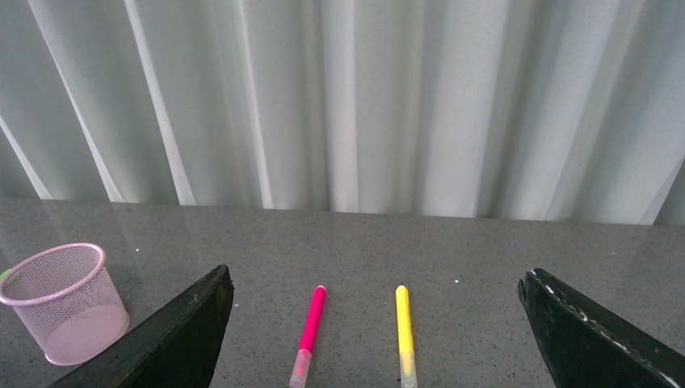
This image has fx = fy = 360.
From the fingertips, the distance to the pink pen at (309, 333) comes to 0.334 m.
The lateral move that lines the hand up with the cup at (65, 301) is 0.284 m to the left.
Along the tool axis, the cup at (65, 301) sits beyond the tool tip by 0.173 m.
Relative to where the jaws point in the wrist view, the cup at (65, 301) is 0.192 m down.
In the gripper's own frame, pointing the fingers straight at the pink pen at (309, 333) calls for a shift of 0.050 m to the left and 0.264 m down.
